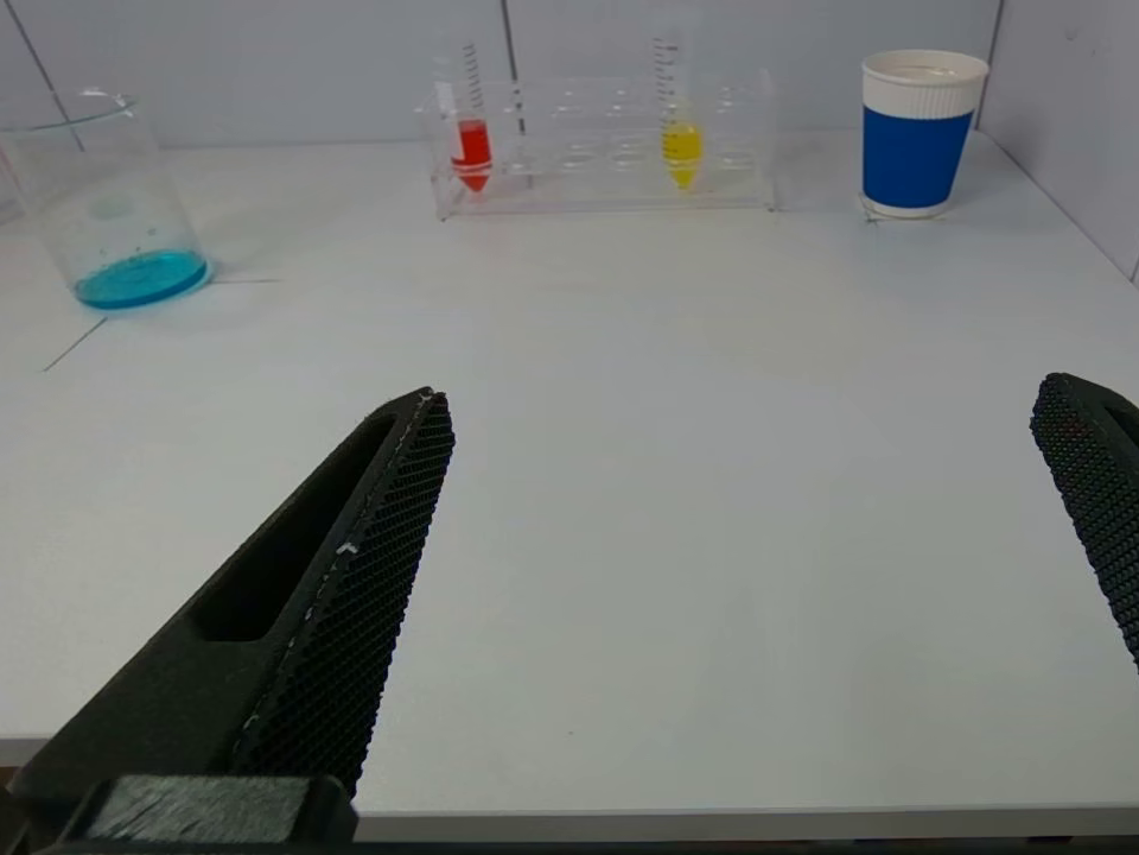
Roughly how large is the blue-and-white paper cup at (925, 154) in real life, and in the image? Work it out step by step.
Actual span ≈ 10.8 cm
Opposite edges: (925, 50), (925, 216)
Span in pixels = 216 - 50 = 166 px
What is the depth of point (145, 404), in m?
0.37
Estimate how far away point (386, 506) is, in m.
0.10
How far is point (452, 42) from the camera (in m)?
0.63
